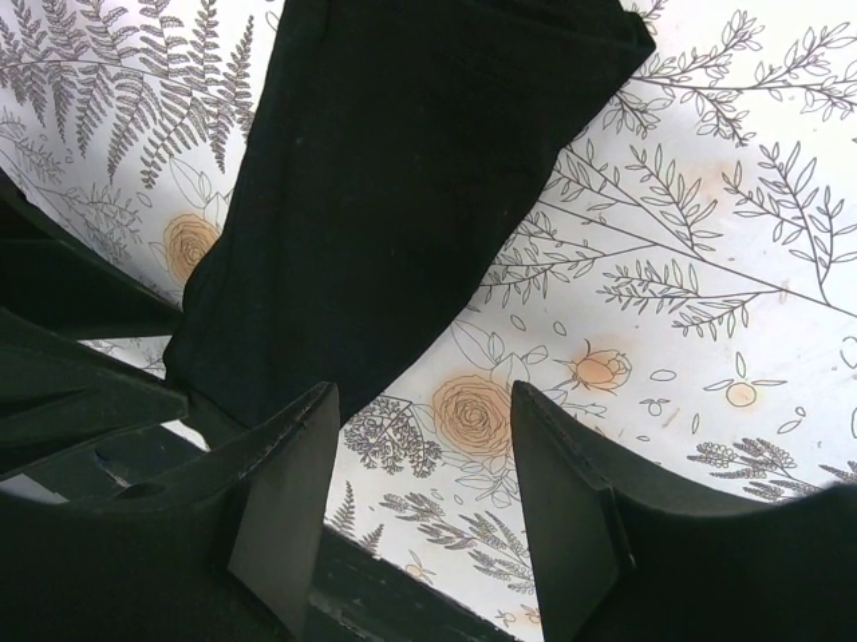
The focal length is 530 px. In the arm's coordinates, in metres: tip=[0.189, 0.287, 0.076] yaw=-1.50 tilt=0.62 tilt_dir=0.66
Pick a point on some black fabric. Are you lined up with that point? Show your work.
Black fabric: pixel (415, 123)
Where the gripper would land if it went straight down: (485, 322)
Gap right in the picture ≈ -0.023 m
Gap up in the picture ≈ 0.072 m
Picture right, in the arm's axes = (cos(yaw), sin(yaw)) = (cos(-1.50), sin(-1.50)) = (0.071, -0.997)
Picture up, in the arm's axes = (-sin(yaw), cos(yaw)) = (0.997, 0.071)
Move = gap right * picture right + gap up * picture up = -0.023 * (0.071, -0.997) + 0.072 * (0.997, 0.071) = (0.070, 0.028) m
Target = tip + move = (0.189, 0.287) + (0.070, 0.028) = (0.259, 0.315) m
Distance to move = sqrt(0.070^2 + 0.028^2) = 0.075 m
Lined up (within 0.02 m)? 0.075 >= 0.02, so no
